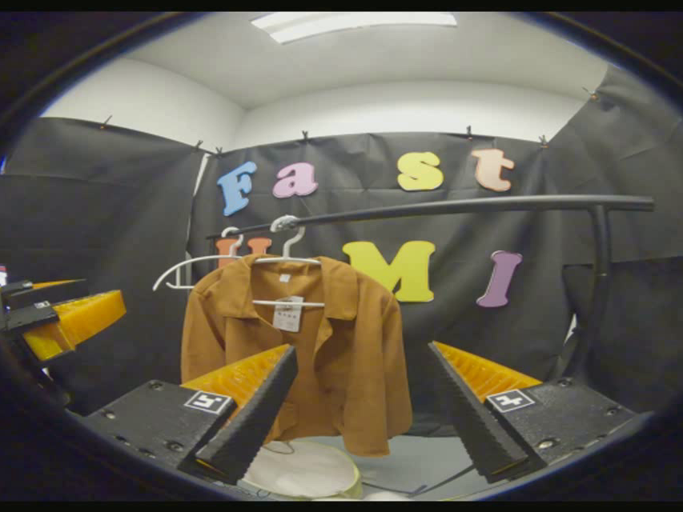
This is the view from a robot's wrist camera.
Q: depth from camera for the point at (331, 105)
I need it in inches. Leave out the unit.
A: 50.3
Q: how about the point at (288, 283), is it farther than 13 inches from the camera
Yes or no?
A: Yes
Q: Give the depth of the point at (496, 125) relative to the camera. I need it in inches. Leave out the unit.
A: 35.0
Q: Find the distance between the point at (363, 426) and the camera. I need it in inches. Leave out the unit.
A: 15.1
Q: From the viewpoint of this shot, is the point at (462, 248) under 60 inches away? Yes or no?
A: Yes
Q: For the point at (357, 157) and the point at (211, 225), whose distance to the camera is larger?
A: point at (211, 225)
Q: Calculate the distance from the point at (331, 105) to the point at (288, 283). I need it in inches. Leave out the unit.
A: 57.5
